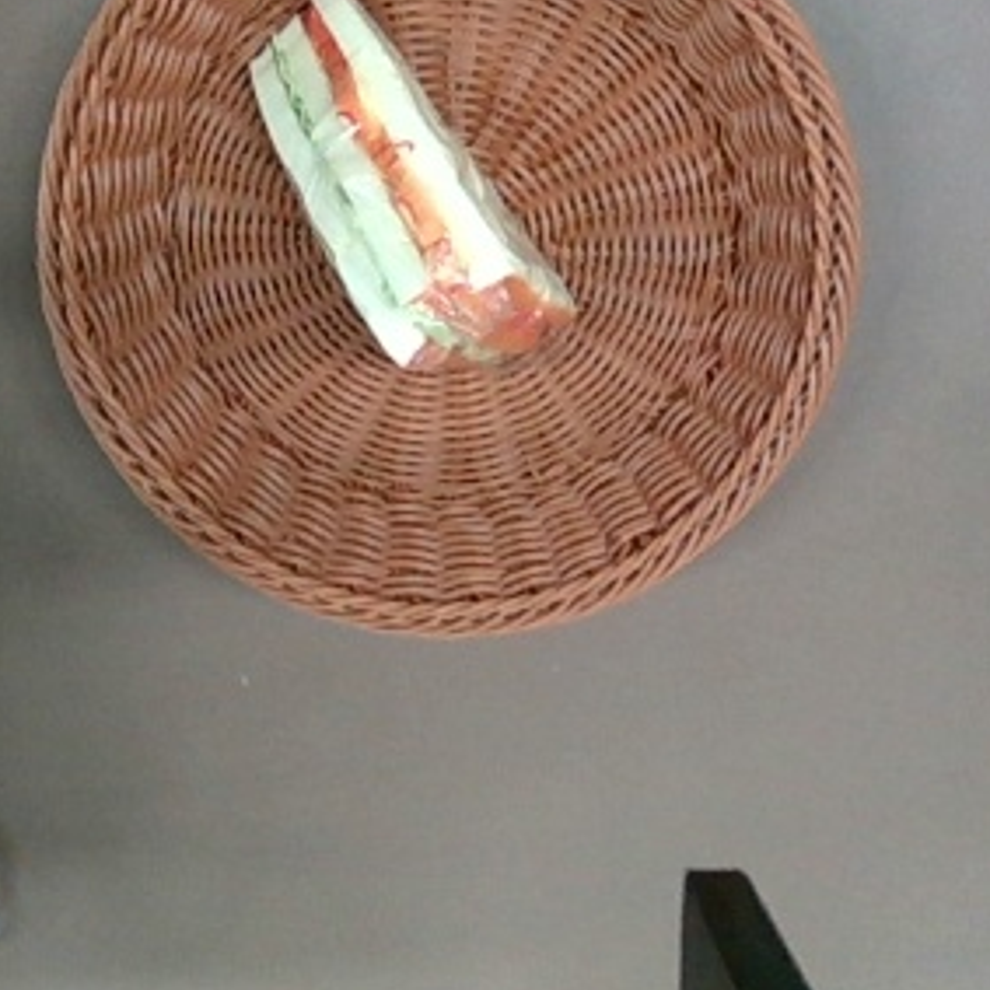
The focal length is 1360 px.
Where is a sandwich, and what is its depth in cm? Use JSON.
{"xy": [400, 183], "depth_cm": 43.3}
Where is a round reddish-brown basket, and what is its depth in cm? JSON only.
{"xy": [655, 302], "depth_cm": 53.0}
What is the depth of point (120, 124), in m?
0.489
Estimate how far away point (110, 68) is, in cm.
46.9
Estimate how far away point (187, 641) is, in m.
0.581
